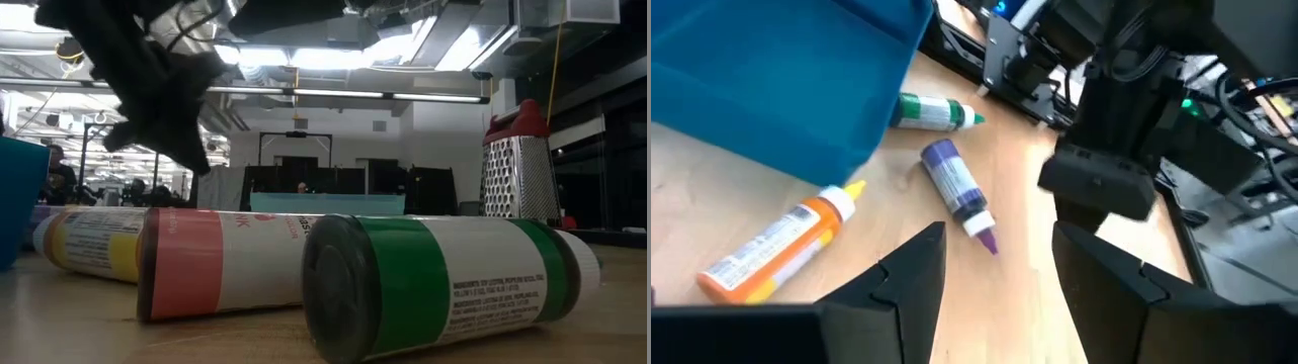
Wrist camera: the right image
Say which is nearer to the lens: the green-capped bottle at 934,111 or the orange bottle at 771,245. Answer in JSON. Answer: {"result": "orange bottle"}
i wonder if the green-capped bottle at 934,111 is wider than 20 mm
Answer in JSON. Answer: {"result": true}
What is the distance between the camera and the purple-capped bottle at 957,192? Answer in mm. Answer in JSON. Answer: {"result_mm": 308}
Could you work out the distance between the orange bottle at 771,245 and the purple-capped bottle at 957,192? Answer in mm. Answer in JSON. Answer: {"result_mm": 159}
